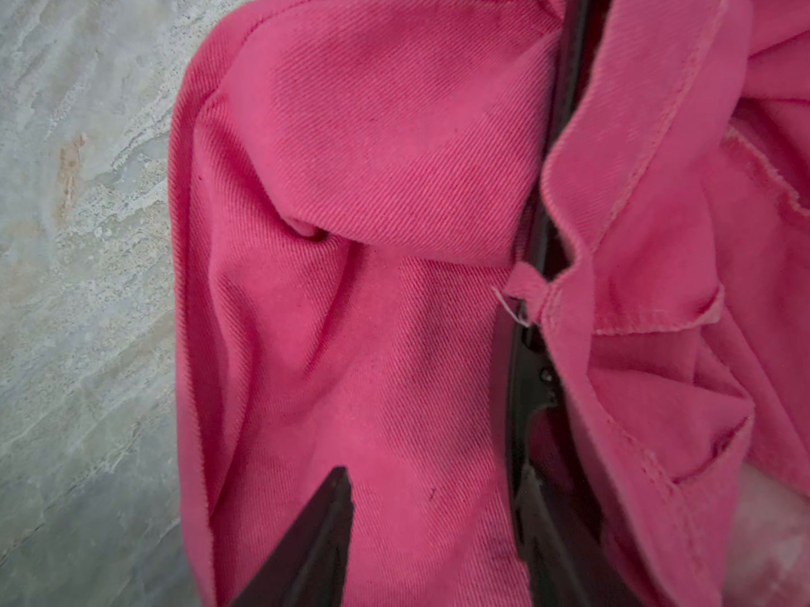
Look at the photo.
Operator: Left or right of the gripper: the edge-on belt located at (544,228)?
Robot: right
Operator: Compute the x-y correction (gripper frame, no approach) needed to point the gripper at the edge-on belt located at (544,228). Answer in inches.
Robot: right: 0.9 / up: 2.2
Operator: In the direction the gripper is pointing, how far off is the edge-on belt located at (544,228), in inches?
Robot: 0.9
